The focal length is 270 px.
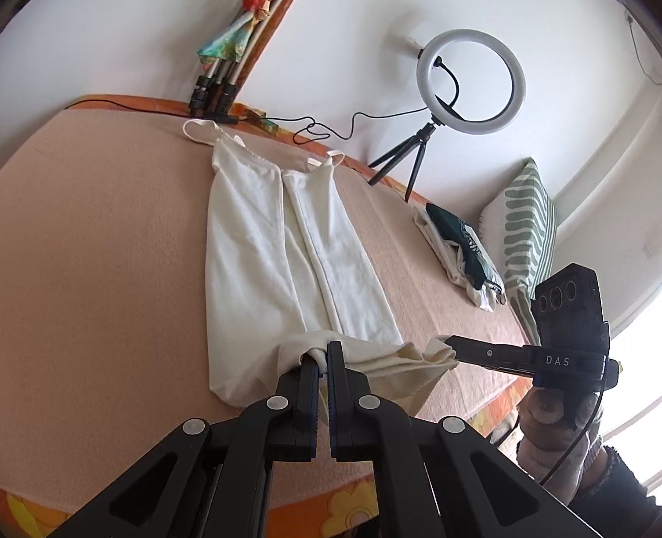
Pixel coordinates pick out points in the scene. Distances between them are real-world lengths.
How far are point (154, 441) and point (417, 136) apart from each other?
65.8cm

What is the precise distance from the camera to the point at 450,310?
1.350ft

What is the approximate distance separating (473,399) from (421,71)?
1.914 ft

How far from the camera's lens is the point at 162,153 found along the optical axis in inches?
10.79

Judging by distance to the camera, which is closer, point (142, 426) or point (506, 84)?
point (142, 426)

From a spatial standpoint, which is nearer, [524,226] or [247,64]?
[247,64]

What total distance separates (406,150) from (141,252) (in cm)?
54.3

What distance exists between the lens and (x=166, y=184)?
0.247 meters

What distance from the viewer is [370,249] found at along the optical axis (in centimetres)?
37.9

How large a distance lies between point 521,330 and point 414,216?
0.490m

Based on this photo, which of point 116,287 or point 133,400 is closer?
point 133,400

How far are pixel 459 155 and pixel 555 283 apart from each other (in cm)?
65.1

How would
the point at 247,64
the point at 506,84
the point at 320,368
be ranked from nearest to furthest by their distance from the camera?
the point at 320,368
the point at 247,64
the point at 506,84

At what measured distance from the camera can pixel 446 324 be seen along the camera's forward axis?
37.5 cm

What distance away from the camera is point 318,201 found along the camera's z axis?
0.352 m

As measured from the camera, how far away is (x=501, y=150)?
2.361 ft

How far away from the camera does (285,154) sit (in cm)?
43.3

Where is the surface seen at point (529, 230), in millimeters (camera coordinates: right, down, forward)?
(713, -146, 770)

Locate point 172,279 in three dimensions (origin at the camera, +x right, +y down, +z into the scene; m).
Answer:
(-0.127, 0.007, 0.191)

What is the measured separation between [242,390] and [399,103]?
0.647 m

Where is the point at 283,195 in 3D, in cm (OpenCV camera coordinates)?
(-5.9, -9.2, 32.6)

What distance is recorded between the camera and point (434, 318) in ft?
1.194

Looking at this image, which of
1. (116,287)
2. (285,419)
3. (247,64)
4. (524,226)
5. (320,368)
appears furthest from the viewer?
(524,226)
